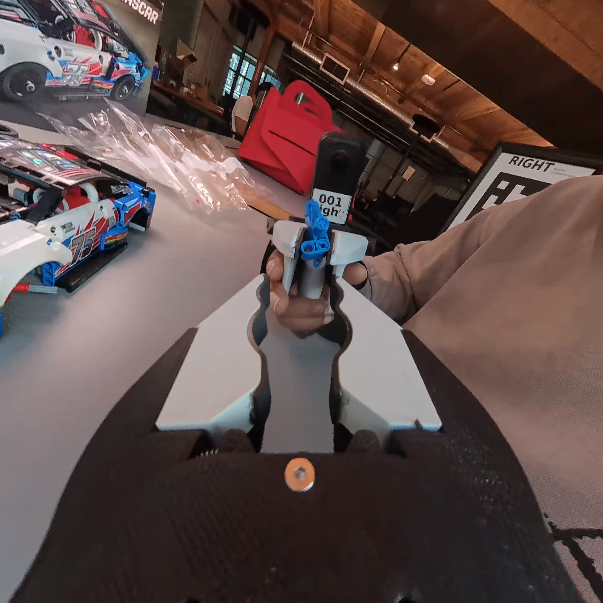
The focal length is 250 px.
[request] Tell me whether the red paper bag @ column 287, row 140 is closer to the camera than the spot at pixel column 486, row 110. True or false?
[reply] true
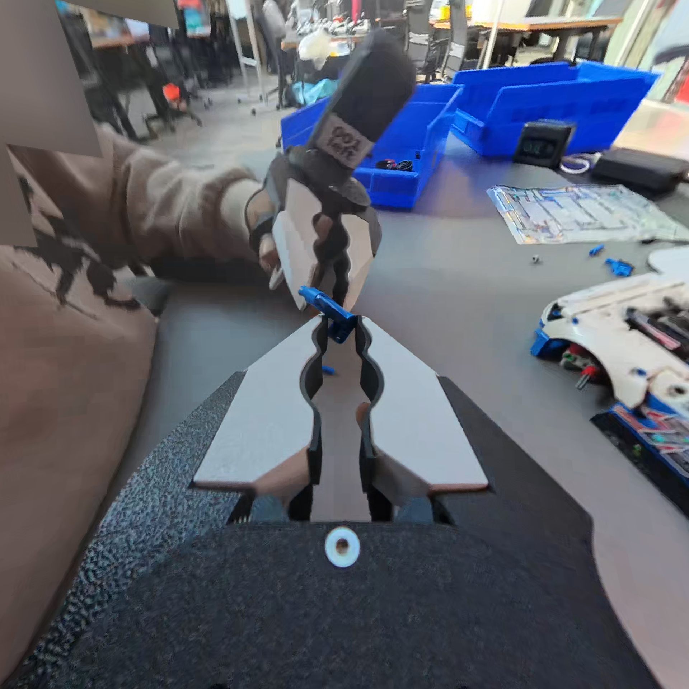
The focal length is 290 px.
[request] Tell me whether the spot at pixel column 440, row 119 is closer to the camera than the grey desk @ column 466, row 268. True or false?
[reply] false
